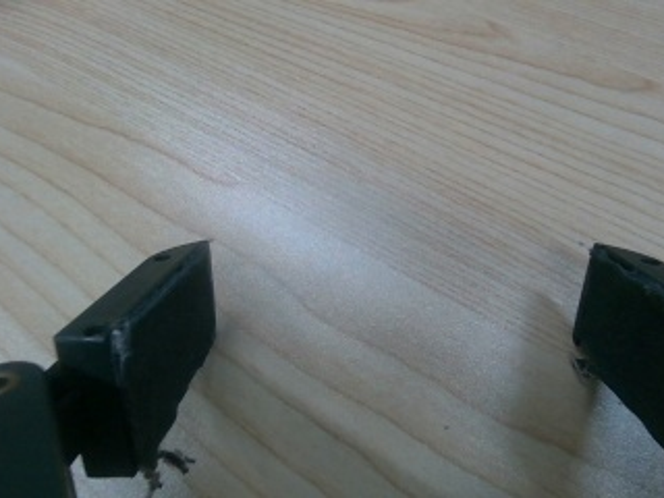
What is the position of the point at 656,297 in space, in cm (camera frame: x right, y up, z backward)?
(5.0, -0.8, -6.7)

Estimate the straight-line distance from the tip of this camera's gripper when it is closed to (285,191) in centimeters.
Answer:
3.4

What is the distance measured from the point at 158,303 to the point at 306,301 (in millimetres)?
41

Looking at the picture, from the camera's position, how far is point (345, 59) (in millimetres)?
143

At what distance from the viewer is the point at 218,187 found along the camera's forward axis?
12.1 cm

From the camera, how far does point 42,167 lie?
0.127m

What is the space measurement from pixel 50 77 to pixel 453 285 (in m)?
0.137

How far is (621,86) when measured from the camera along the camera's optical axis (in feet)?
0.440

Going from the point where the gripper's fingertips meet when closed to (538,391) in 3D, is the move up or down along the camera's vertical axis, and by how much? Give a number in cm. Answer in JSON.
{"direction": "down", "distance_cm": 2.4}

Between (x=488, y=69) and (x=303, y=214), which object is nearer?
(x=303, y=214)

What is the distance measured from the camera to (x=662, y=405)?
0.066 meters

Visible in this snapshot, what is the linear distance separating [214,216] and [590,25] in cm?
13.8

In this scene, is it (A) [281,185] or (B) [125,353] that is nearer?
(B) [125,353]

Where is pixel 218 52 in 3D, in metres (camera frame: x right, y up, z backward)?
(-0.036, 0.063, -0.146)

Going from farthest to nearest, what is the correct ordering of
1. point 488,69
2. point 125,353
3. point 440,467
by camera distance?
1. point 488,69
2. point 440,467
3. point 125,353

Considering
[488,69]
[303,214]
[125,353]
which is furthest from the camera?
[488,69]

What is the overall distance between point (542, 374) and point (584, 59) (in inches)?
4.12

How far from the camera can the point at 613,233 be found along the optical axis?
0.110m

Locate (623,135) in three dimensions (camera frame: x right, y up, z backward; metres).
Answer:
(0.083, 0.032, -0.125)

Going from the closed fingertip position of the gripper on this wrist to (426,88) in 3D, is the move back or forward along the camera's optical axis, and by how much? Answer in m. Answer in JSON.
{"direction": "forward", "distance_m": 0.024}

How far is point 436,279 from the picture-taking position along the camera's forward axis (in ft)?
0.350

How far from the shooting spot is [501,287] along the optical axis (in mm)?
105

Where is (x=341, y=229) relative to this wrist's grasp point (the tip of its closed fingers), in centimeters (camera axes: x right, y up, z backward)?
(-1.1, 1.1, -0.2)

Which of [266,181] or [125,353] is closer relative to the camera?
[125,353]

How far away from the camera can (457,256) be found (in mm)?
109

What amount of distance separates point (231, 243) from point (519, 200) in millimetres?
75

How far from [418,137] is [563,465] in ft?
0.286
